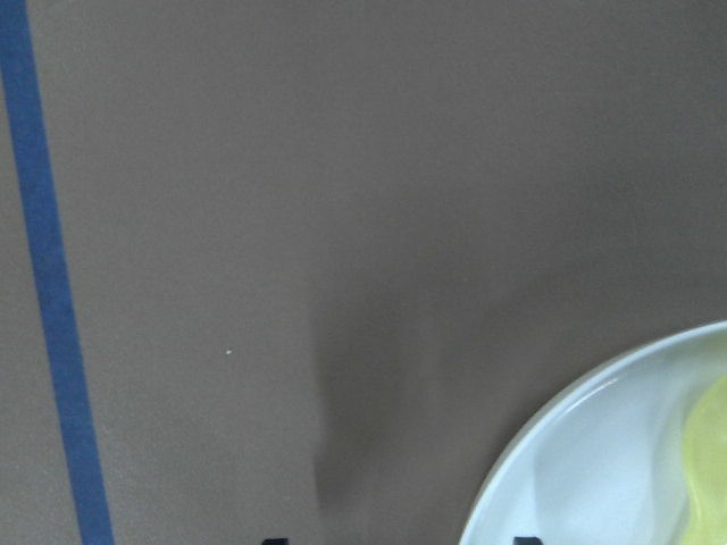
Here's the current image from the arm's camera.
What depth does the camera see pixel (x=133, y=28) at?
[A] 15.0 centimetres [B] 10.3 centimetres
[A] 15.0 centimetres
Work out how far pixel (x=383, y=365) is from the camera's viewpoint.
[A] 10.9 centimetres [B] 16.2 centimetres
[B] 16.2 centimetres
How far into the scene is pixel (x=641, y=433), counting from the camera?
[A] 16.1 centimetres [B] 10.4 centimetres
[A] 16.1 centimetres
